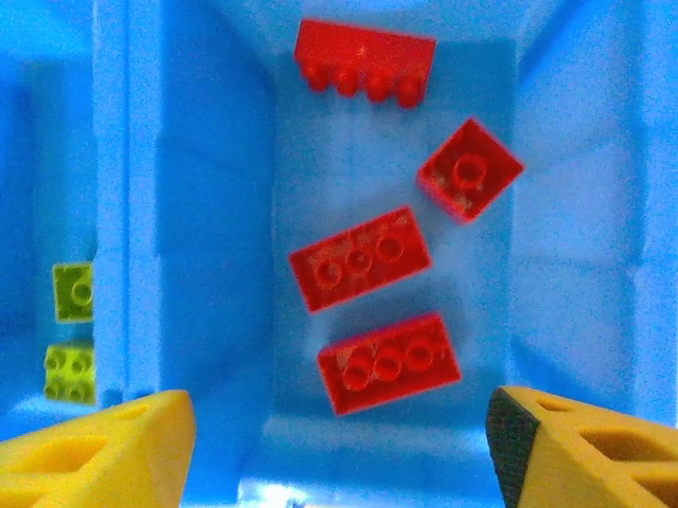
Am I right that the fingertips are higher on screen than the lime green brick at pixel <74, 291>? No.
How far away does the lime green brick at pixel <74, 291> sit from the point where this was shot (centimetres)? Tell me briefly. Close to 22.5cm.
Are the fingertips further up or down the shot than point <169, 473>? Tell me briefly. In the shot, the fingertips appear further up.
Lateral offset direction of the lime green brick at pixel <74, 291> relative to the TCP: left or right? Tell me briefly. left
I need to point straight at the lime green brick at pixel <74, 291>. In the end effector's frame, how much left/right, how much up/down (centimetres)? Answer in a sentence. The gripper should go 14.3cm to the left and 4.5cm down.
